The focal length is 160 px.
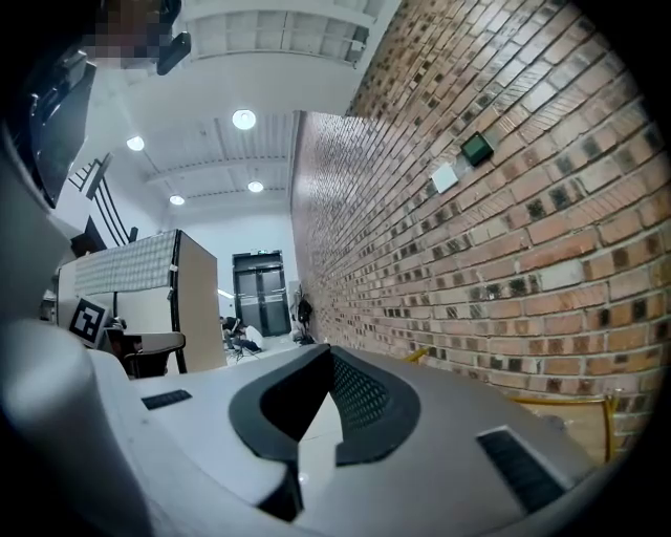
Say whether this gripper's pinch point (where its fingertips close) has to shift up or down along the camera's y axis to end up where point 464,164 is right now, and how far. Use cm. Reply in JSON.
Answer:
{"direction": "up", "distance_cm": 38.2}

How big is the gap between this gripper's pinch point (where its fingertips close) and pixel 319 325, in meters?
2.878

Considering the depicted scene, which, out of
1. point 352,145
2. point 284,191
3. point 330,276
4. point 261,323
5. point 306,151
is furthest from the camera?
point 284,191

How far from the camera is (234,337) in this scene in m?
3.244

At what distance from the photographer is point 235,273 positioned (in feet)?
15.569

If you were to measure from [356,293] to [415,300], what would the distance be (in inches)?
24.15

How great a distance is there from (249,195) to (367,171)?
6018 millimetres

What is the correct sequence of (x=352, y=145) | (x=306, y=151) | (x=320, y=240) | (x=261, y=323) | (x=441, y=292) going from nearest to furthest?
1. (x=441, y=292)
2. (x=352, y=145)
3. (x=320, y=240)
4. (x=306, y=151)
5. (x=261, y=323)

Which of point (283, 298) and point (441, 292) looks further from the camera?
point (283, 298)

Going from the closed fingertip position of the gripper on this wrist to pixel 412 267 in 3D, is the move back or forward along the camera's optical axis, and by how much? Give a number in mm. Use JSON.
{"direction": "forward", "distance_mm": 579}

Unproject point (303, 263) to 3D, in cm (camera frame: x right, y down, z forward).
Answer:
(-69.9, 0.6, 380.3)

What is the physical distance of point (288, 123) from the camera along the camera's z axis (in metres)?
3.237

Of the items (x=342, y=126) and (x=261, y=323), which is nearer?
(x=342, y=126)

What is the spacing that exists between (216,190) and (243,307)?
4399mm

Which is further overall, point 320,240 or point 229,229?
point 229,229

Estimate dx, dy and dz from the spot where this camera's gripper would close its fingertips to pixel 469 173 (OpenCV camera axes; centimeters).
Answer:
(45.1, -34.5, 26.8)

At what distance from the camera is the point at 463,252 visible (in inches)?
17.57

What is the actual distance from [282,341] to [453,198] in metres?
4.591

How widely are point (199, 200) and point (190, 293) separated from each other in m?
6.033

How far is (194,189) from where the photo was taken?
431.8 cm

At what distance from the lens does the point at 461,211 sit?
0.431m

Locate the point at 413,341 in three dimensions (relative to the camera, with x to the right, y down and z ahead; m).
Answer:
(0.406, 0.389, 0.692)

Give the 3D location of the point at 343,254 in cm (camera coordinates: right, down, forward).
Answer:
(10.3, -8.5, 145.7)

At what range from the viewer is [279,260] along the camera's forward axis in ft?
16.975

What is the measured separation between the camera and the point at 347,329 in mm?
1526

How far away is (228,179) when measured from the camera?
453.7cm

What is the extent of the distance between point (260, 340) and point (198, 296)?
2549mm
